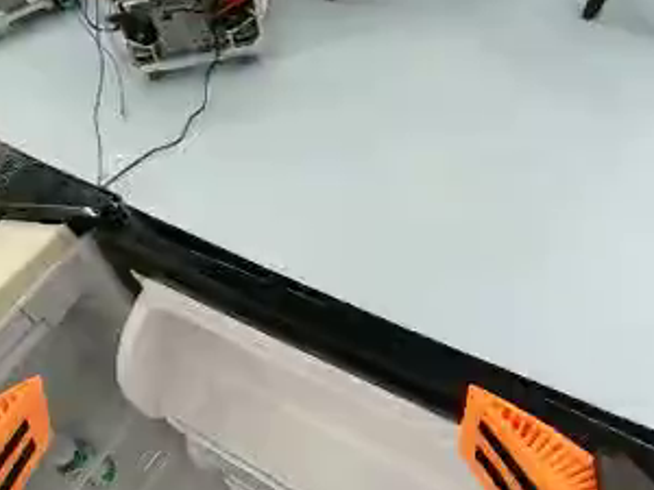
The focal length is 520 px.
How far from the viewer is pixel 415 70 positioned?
1708 millimetres

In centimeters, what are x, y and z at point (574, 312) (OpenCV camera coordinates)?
(52.2, 14.8, 118.3)

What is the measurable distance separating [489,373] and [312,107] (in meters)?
1.47

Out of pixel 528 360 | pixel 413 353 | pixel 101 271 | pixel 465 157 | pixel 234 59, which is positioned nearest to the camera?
pixel 413 353

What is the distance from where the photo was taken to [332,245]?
1333mm

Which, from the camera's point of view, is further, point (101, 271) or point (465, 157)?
point (465, 157)

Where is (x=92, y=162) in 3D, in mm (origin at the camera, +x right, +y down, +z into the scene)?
(-746, -264, 1596)

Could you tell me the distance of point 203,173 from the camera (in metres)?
1.53

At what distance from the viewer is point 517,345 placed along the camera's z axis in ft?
3.75

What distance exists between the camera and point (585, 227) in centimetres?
131.2

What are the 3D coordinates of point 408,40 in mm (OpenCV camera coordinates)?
(256, -667, 1804)

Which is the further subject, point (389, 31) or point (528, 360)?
point (389, 31)

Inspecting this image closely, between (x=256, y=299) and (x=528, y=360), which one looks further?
(x=528, y=360)

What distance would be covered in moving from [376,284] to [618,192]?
631 millimetres

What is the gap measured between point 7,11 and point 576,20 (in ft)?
6.90

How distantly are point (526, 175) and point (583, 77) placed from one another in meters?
0.42

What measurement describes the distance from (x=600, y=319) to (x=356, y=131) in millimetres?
798

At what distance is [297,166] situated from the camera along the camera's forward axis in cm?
151.0

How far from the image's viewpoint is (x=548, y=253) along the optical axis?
50.19 inches

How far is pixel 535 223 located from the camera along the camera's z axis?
1329 mm

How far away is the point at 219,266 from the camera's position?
0.32m

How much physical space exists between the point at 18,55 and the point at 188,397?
2143 millimetres

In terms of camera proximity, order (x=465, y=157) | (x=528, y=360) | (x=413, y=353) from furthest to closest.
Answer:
(x=465, y=157) → (x=528, y=360) → (x=413, y=353)
